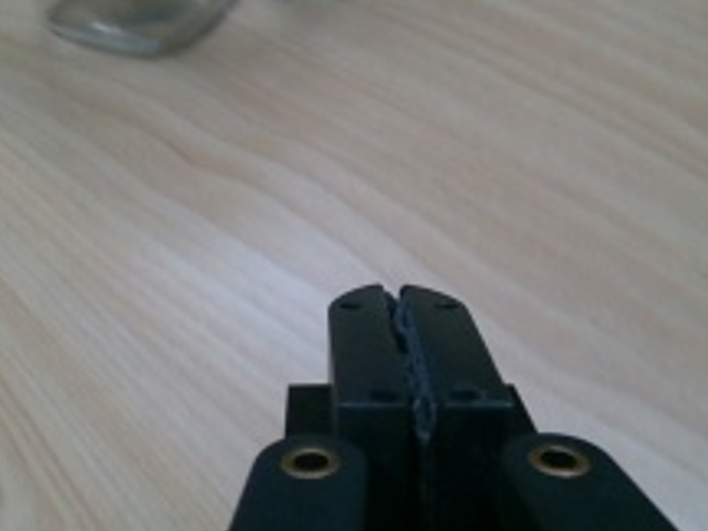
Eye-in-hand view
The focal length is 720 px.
Prompt: What's the camera depth reading for the spot at pixel column 1, row 181, in cm? Just the number.
Response: 23.2

Prompt: The spot at pixel column 204, row 14 — depth, in cm? Just the number.
Response: 29.3

Prompt: Is the spot at pixel column 44, row 244 less than 9 centimetres away from where the picture was taken? Reply YES or NO.
Response: NO

Prompt: how far the spot at pixel column 1, row 181 from the spot at pixel column 263, row 473
Measure in cm. Just the number.
Response: 20.2

Prompt: What's the distance from my viewpoint to the spot at pixel column 686, row 247, in cm? Just the number.
Response: 21.3

Prompt: From where this photo was taken, how far away is the spot at pixel column 581, row 24, in cm? Just the number.
Response: 28.6

Prompt: Distance of the spot at pixel column 204, row 14 relative to the spot at pixel column 686, row 247, in cm? Just the number.
Response: 20.3

